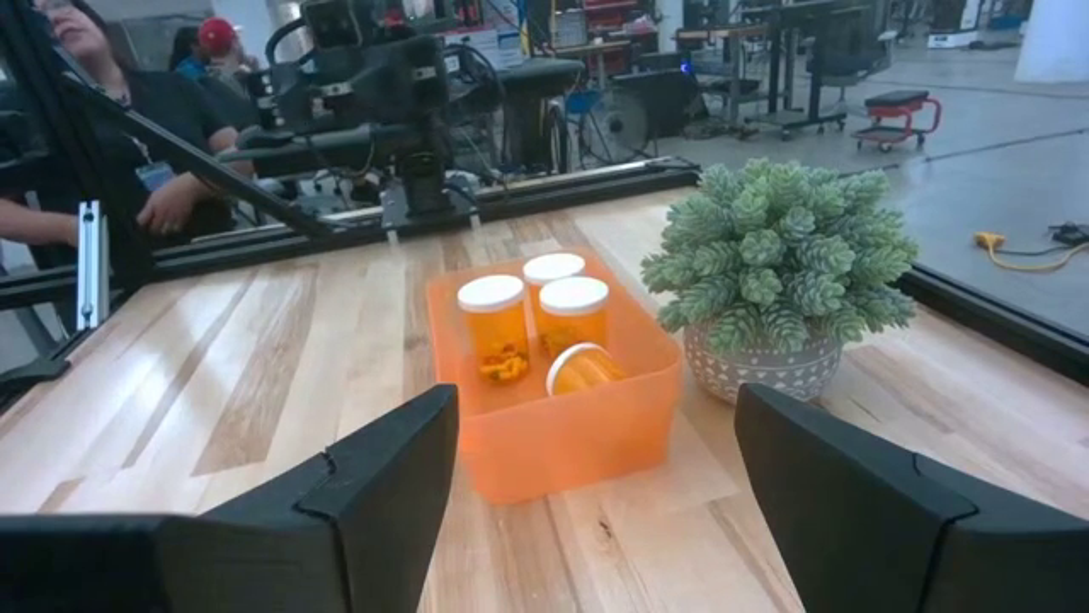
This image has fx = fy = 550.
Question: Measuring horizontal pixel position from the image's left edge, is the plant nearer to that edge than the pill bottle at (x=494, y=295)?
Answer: no

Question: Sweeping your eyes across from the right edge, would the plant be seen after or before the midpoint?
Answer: before

